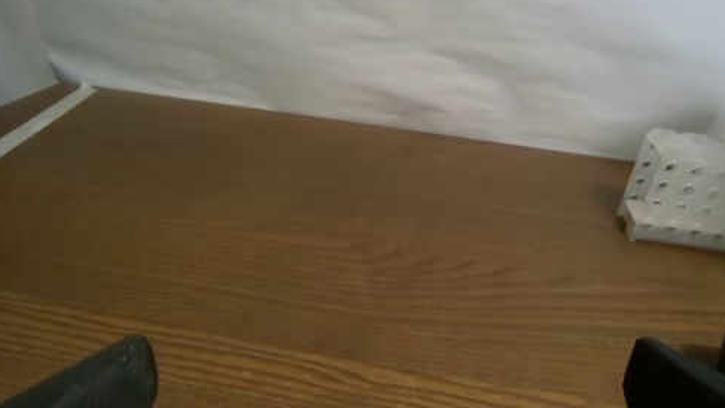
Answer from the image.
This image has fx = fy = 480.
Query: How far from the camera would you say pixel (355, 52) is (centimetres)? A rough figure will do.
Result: The distance from the camera to pixel (355, 52) comes out to 60 centimeters.
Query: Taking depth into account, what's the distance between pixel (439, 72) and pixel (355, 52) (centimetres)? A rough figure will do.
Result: The real-world distance between pixel (439, 72) and pixel (355, 52) is approximately 11 centimeters.
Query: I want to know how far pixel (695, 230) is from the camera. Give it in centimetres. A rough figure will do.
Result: The image puts pixel (695, 230) at a depth of 43 centimeters.
